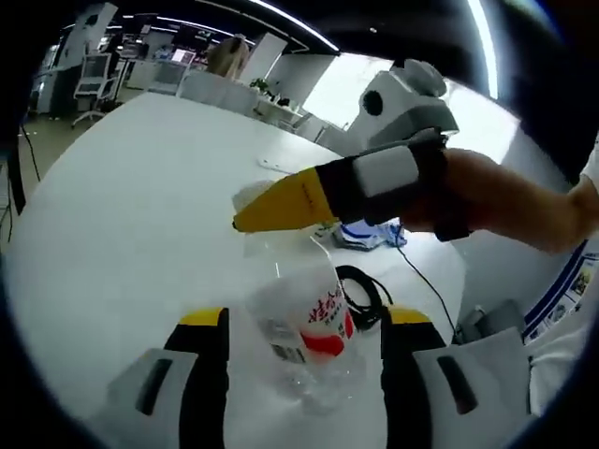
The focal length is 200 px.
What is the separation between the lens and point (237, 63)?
5.995 feet

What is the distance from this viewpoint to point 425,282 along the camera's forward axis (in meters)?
0.44

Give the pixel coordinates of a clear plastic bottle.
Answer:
(314, 333)

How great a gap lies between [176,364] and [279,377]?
0.385ft

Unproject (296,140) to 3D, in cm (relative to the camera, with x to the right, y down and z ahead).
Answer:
(-4.4, -41.5, 93.9)

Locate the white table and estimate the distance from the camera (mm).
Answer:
[140,206], 177 mm

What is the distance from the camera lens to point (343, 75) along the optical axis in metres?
3.36

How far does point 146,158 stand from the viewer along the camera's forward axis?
241 millimetres

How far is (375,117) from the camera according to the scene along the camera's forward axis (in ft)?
0.45

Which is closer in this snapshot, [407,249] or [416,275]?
[416,275]

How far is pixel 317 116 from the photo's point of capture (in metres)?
3.89

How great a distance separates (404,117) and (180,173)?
0.31m

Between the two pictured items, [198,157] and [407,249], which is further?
[407,249]

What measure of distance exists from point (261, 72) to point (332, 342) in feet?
20.82

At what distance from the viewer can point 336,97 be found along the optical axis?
3.52m

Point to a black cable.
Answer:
[367,290]

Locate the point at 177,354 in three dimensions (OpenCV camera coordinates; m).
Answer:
(-0.049, 0.051, 0.051)

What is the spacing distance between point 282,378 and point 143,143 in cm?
43.2

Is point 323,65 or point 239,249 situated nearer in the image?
point 239,249

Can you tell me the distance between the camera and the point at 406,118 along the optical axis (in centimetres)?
10.8
